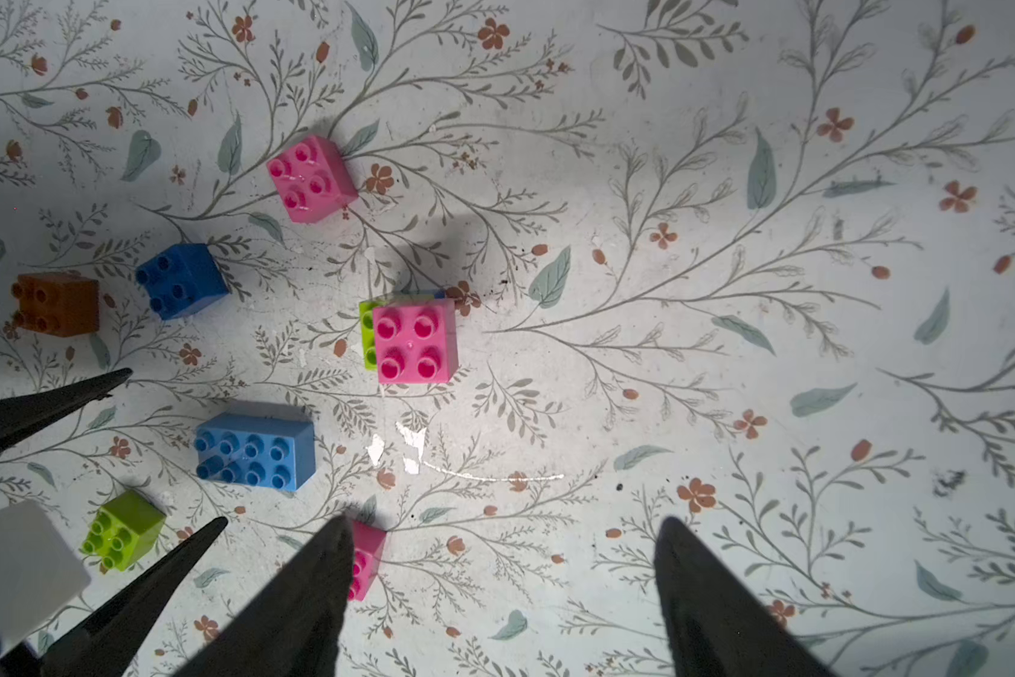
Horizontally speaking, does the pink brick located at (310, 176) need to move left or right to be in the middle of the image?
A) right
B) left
A

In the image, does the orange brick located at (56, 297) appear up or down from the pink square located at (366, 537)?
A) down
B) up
B

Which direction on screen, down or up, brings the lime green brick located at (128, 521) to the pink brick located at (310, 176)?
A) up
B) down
A

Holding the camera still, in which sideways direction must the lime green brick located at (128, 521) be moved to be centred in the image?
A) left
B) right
B

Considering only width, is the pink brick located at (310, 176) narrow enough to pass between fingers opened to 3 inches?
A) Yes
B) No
A

